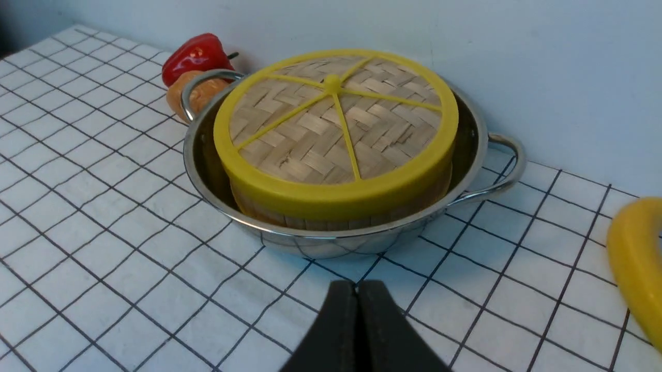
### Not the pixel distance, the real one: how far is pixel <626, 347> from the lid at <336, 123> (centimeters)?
That's roughly 27.6 cm.

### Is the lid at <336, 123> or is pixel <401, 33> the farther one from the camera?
It's pixel <401, 33>.

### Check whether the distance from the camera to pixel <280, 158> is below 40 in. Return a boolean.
True

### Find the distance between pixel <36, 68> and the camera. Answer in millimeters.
Close to 699 mm.

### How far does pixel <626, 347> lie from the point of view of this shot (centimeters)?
34.4 cm from the camera.

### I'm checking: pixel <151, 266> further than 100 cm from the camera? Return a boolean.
False

